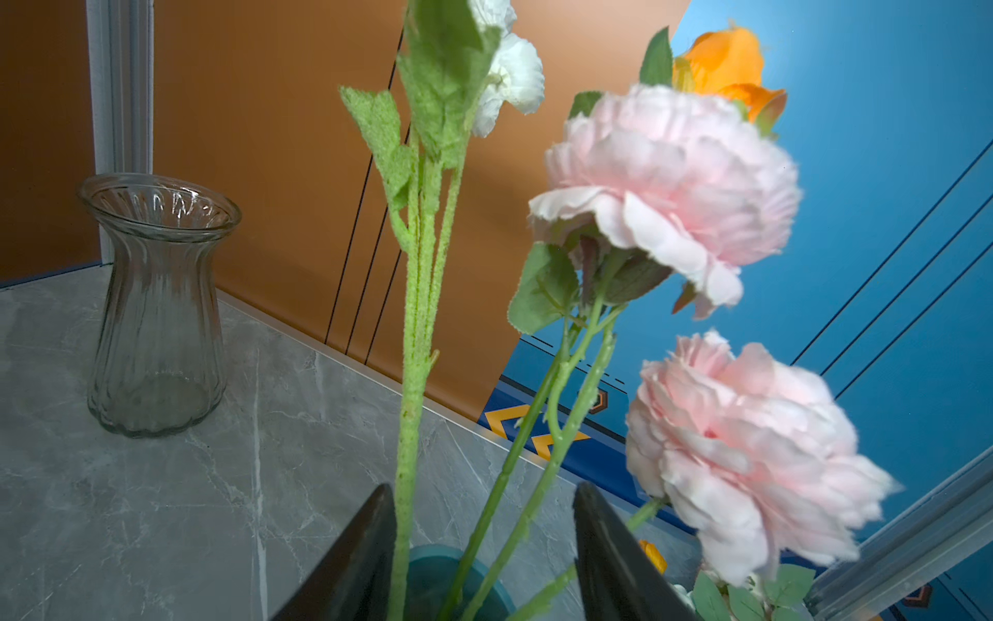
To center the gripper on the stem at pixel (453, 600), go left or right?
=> left
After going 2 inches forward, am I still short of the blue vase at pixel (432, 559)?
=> nope
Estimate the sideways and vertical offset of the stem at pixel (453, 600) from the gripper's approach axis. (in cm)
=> left 1.1 centimetres; down 7.8 centimetres
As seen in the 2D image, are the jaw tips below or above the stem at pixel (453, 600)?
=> above
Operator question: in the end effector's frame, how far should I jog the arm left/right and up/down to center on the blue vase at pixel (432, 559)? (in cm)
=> left 2.1 centimetres; down 6.9 centimetres
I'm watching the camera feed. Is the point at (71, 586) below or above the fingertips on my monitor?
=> below
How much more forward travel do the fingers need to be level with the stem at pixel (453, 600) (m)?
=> 0.013 metres
